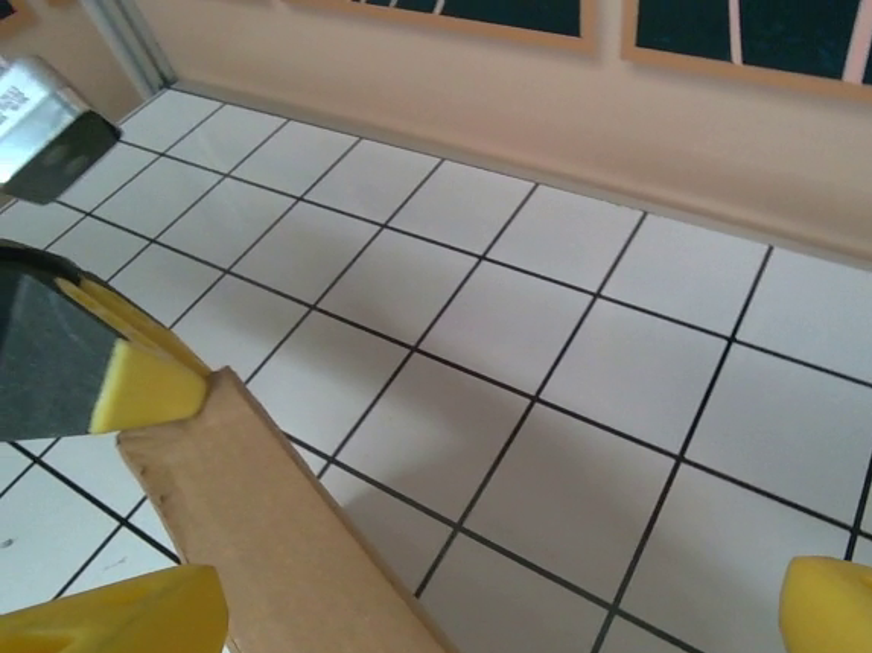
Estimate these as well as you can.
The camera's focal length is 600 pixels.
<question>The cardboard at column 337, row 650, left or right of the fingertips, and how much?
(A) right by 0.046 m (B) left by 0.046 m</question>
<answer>(B) left by 0.046 m</answer>
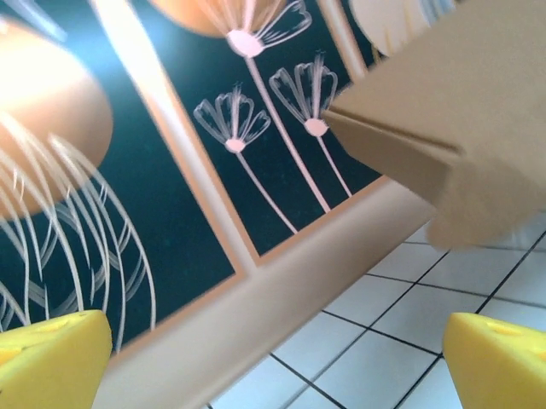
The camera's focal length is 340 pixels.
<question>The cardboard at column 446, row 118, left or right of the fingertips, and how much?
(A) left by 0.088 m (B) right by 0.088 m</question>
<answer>(B) right by 0.088 m</answer>
